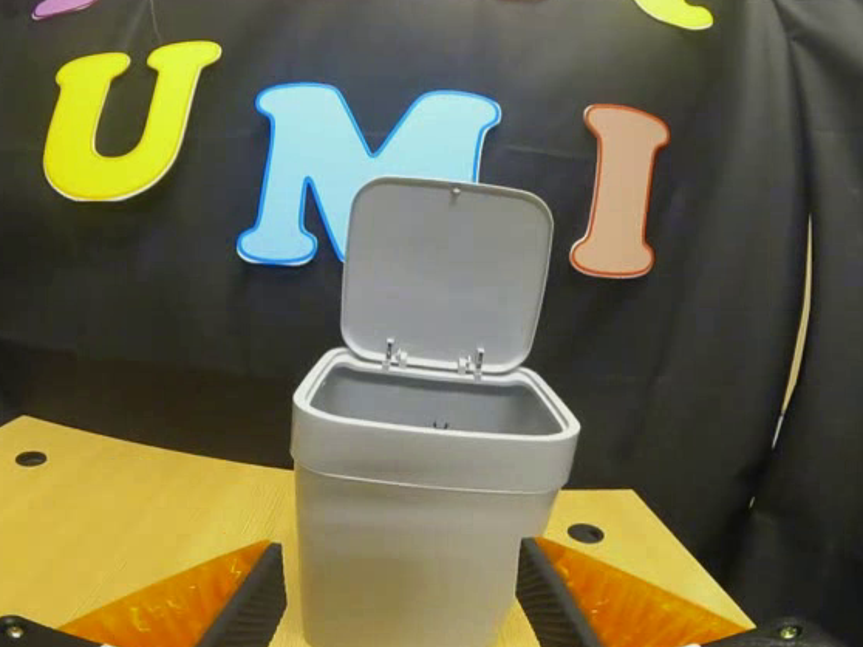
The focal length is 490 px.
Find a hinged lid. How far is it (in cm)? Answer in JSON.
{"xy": [443, 270], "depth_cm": 43.6}
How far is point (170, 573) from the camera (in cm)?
41.5
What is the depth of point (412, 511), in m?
0.30
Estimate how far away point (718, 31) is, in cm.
55.9
